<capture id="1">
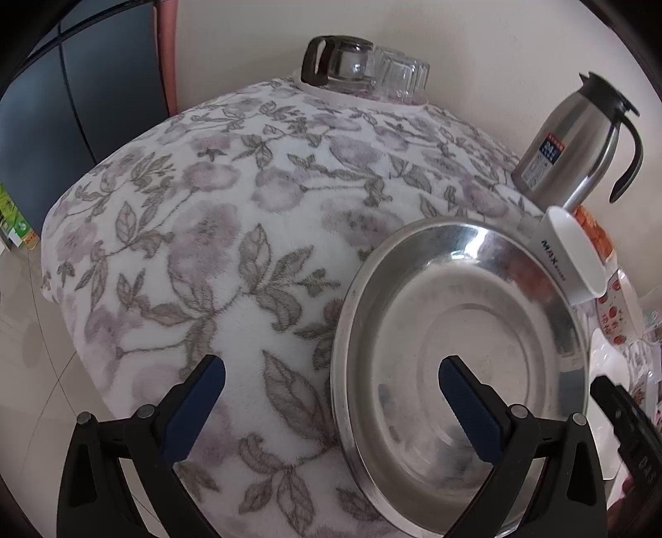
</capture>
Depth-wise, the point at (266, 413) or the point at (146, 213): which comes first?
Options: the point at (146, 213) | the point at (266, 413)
the point at (266, 413)
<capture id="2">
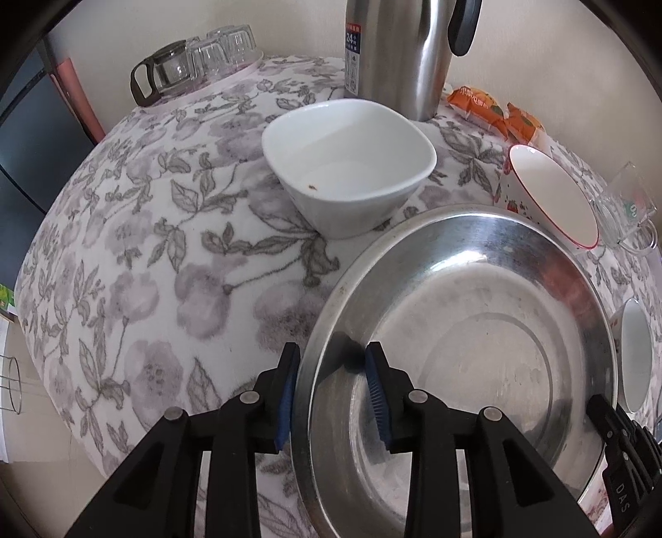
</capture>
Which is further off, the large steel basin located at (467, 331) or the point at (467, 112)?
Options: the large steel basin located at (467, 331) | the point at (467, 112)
the point at (467, 112)
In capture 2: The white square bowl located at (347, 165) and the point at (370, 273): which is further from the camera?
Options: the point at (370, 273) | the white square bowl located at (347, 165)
the white square bowl located at (347, 165)
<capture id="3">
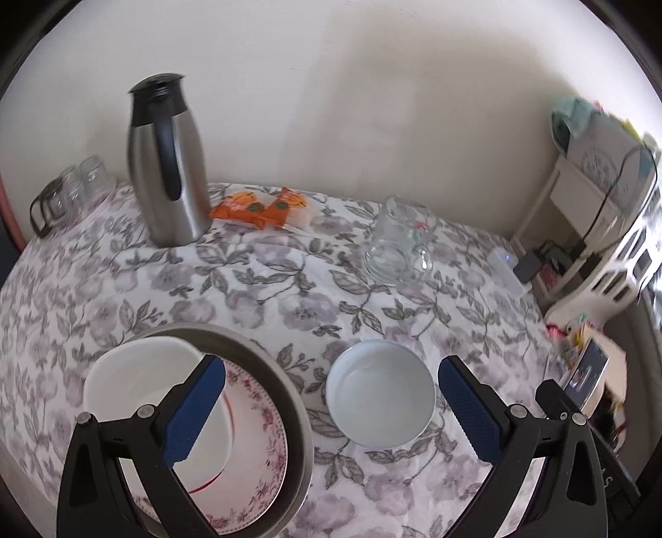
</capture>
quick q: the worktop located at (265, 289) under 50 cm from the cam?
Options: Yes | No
Yes
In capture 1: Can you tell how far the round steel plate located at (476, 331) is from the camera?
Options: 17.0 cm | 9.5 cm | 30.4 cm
17.0 cm
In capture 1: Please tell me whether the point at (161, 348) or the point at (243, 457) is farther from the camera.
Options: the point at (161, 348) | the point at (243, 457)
the point at (161, 348)
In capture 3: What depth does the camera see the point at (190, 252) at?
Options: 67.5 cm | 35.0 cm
35.0 cm
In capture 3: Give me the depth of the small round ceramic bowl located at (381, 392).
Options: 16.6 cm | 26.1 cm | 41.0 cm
26.1 cm
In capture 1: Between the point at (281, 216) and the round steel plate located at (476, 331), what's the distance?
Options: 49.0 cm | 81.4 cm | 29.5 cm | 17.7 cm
17.7 cm
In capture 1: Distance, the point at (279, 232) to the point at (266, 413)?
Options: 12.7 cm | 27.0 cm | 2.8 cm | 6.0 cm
12.7 cm
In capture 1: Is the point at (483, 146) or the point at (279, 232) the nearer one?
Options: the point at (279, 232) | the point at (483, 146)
the point at (279, 232)
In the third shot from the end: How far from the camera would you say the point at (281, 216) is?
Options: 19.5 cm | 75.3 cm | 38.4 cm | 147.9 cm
19.5 cm
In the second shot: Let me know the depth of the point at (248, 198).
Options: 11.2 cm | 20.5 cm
20.5 cm
